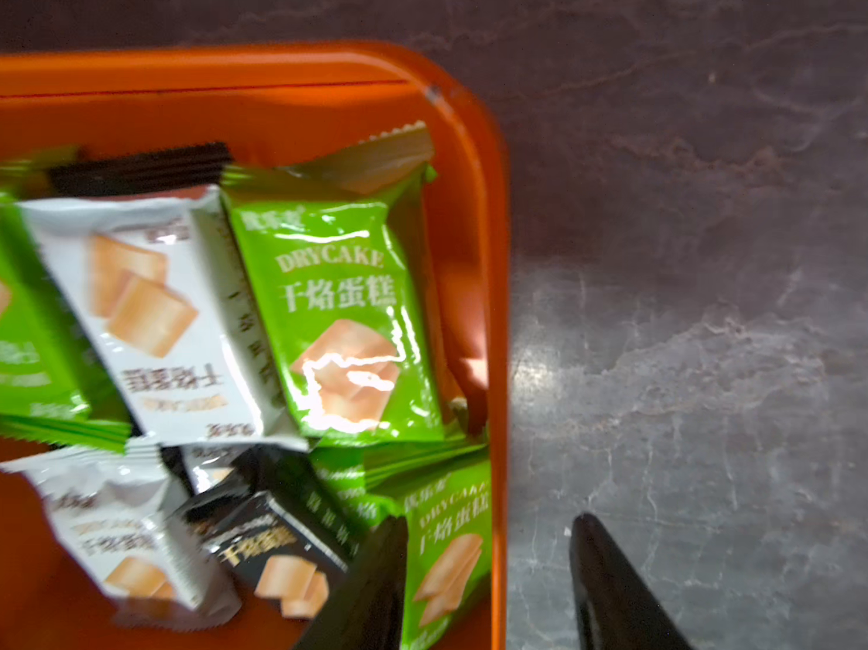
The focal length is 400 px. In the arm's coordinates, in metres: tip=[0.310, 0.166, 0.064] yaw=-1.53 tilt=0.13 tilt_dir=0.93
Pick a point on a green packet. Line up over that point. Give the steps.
Green packet: at (453, 557)
Going straight down, the gripper lands at: (498, 432)
Error right in the image: about -0.014 m
Error up in the image: about -0.040 m
Image right, in the arm's axes = (cos(yaw), sin(yaw)) = (cos(-1.53), sin(-1.53)) = (0.041, -0.999)
Image up, in the arm's axes = (-sin(yaw), cos(yaw)) = (0.999, 0.041)
Move = error right * image right + error up * image up = -0.014 * (0.041, -0.999) + (-0.040) * (0.999, 0.041) = (-0.041, 0.012) m
Target = tip + move = (0.310, 0.166) + (-0.041, 0.012) = (0.269, 0.178) m
Distance to move = sqrt((-0.041)^2 + 0.012^2) = 0.043 m
Lined up before moving (within 0.02 m)? 0.043 >= 0.02, so no
